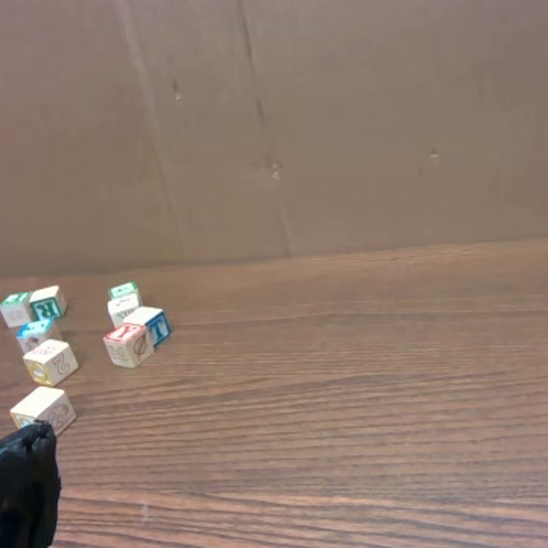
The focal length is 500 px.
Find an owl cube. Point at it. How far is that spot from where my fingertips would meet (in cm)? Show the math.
Where the fingertips would meet: pixel (315, 453), depth ≈ 9.5 cm
Owl cube: pixel (49, 360), depth ≈ 45.4 cm
Forward = object depth - fingertip depth = 45.4 - 9.5 = 35.9 cm
Right of the fingertips ≈ -24.7 cm
Down from the fingertips ≈ 4.6 cm
Straight-line distance = sqrt(forward^2 + right^2 + down^2) = sqrt(35.9^2 + (-24.7)^2 + 4.6^2) = 43.8 cm
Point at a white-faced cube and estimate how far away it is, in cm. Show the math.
Location: (127, 341)
Opposite edges: (120, 325), (137, 365)
Span in the image = sqrt((137 - 120)^2 + (365 - 325)^2) = 43 px
Real span ≈ 4.1 cm
Depth = focal length * real span / span in the image = 500 * 4.1 / 43 = 47.7 cm
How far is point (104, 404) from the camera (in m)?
0.424
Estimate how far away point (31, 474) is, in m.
0.083
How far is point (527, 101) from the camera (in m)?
0.528
